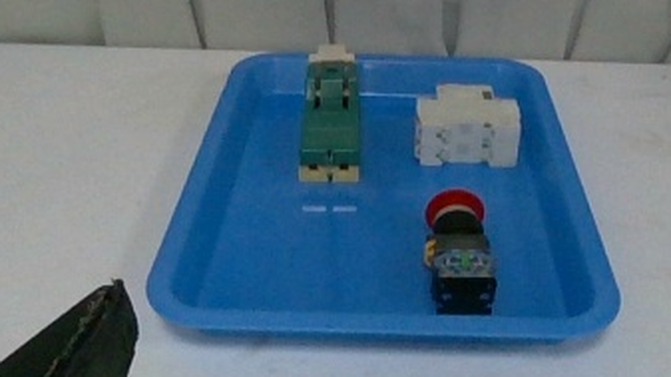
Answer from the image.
Query: Which way must you shift to be aligned with the button at column 462, row 252: left or right?
Result: For the button at column 462, row 252, it's right.
Query: how far from the blue tray at column 275, row 256 are the gripper tips right now
Give it in centimetres. No need to be exact.
Result: The gap is 42 centimeters.
Query: Still short of the button at column 462, row 252 after the jaws advance 40 centimeters straight ahead?
Result: No.
